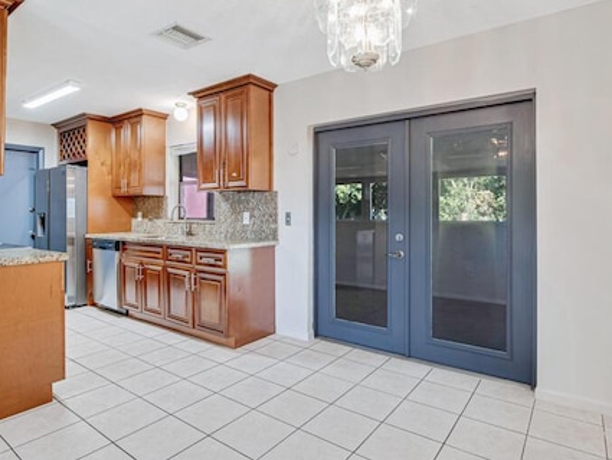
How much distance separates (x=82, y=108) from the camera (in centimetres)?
476

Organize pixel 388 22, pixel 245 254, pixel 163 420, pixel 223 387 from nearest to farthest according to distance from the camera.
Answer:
pixel 388 22 < pixel 163 420 < pixel 223 387 < pixel 245 254

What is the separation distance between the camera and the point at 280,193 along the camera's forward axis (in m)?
3.88

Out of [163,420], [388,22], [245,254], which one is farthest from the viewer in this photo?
[245,254]

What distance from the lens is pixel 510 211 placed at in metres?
2.77

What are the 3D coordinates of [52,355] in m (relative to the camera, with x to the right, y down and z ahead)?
(-1.58, 0.78, 2.49)

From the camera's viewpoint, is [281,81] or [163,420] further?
[281,81]

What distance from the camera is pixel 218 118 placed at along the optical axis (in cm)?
397

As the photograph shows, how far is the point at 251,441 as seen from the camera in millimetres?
2096

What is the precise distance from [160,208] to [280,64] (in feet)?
9.32

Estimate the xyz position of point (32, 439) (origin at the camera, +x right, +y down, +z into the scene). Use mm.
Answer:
(-1424, 1082, 2101)

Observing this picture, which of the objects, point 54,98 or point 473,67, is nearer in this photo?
point 473,67

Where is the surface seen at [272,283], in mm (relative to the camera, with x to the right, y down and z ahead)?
(-327, 516, 3918)

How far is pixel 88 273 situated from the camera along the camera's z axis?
16.5 ft

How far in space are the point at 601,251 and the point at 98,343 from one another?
3.92 m

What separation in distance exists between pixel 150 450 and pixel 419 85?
114 inches

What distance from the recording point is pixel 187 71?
138 inches

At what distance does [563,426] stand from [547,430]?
124 millimetres

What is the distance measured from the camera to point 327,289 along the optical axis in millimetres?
3689

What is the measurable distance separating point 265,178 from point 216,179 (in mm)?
531

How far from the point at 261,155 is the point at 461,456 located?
285 centimetres

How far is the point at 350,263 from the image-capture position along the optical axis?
356 cm
